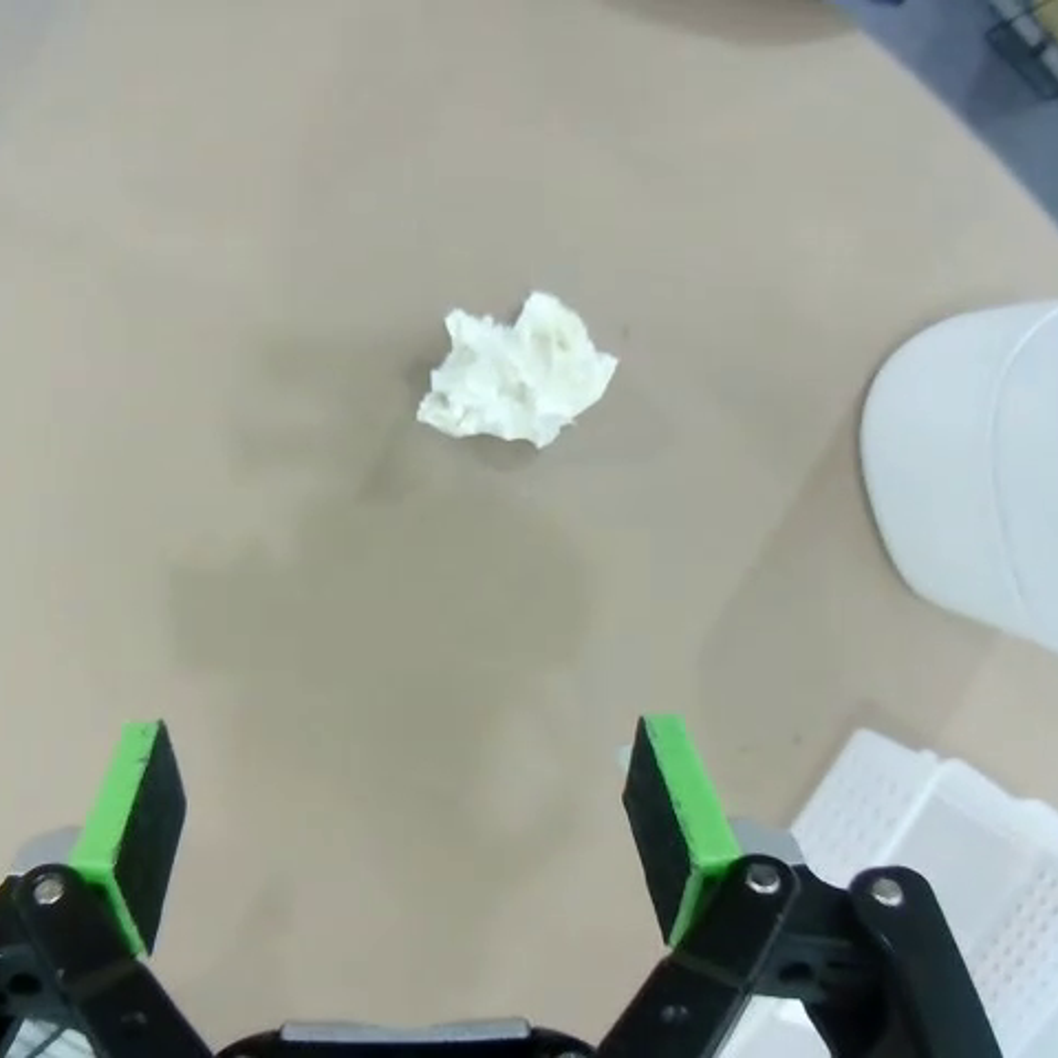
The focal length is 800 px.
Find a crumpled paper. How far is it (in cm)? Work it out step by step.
Position in the image: (519, 371)
Edge pixels: (451, 350), (603, 396)
Size in the image = √((603 - 451)² + (396 - 350)²) = 159 px
Actual size ≈ 5.6 cm
Distance from the camera = focal length × actual size / size in the image = 800 × 5.6 / 159 = 28.2 cm
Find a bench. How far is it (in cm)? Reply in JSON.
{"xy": [58, 289], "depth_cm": 27.6}
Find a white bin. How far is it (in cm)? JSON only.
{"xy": [1006, 505], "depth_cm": 23.0}
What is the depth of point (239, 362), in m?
0.288
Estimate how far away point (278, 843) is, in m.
0.317
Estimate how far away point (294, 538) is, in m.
0.300
